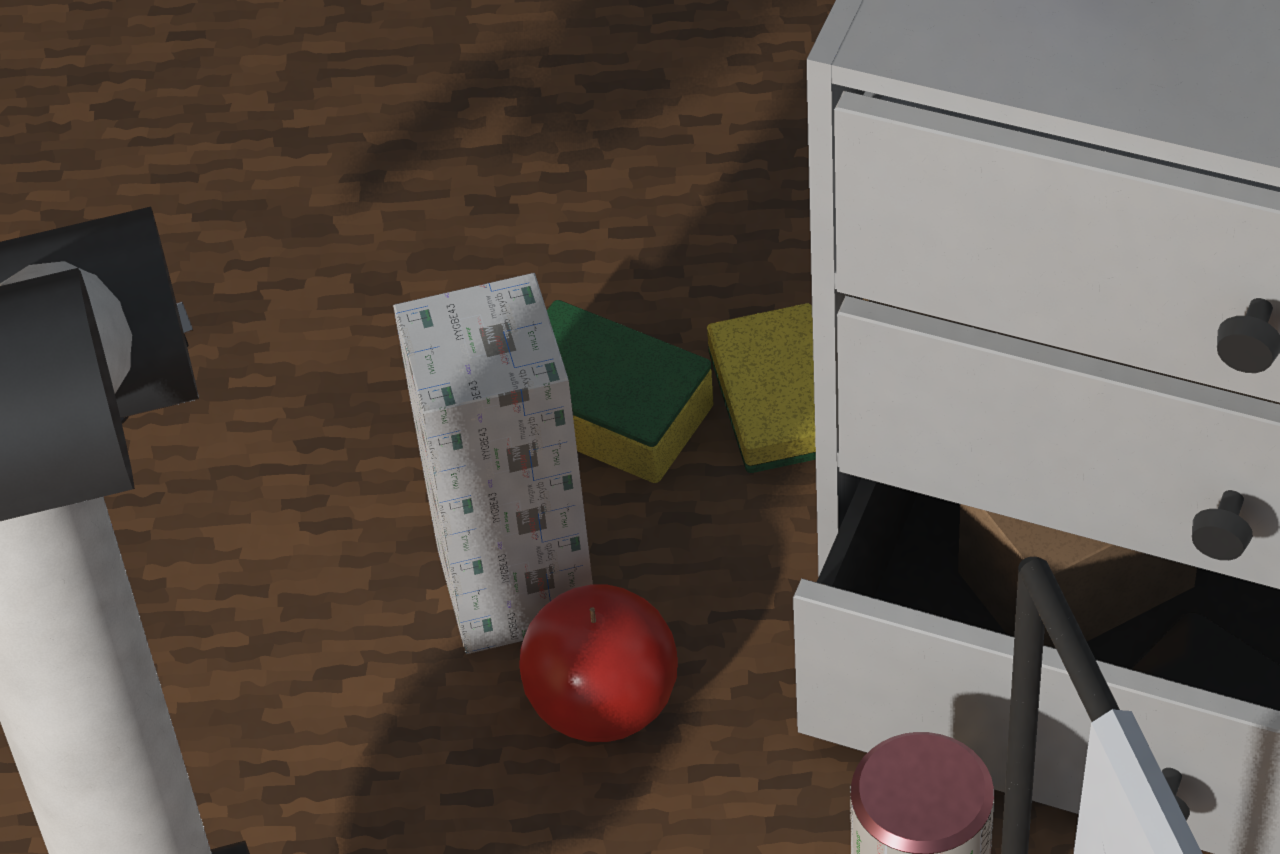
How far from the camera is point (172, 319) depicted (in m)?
1.263

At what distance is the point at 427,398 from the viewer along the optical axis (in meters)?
1.498

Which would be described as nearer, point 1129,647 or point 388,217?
point 1129,647

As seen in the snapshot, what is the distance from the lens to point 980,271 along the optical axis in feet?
4.517

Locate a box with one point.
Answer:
(496, 454)

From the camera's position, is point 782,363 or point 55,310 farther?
point 782,363

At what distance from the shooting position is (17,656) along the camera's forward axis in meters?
1.174

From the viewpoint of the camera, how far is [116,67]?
194.6cm

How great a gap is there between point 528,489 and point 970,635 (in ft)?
0.773

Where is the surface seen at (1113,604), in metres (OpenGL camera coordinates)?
(0.243, -0.091, -1.602)

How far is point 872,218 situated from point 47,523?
1.383ft

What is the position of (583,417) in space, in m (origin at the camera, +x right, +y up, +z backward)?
(-0.031, 0.005, -1.701)

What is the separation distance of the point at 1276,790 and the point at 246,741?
0.527m

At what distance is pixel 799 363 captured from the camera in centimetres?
173.1

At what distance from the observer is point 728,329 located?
5.740 ft

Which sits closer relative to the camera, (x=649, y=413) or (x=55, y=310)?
(x=55, y=310)

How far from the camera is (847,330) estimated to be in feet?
4.733

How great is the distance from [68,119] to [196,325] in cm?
19.6
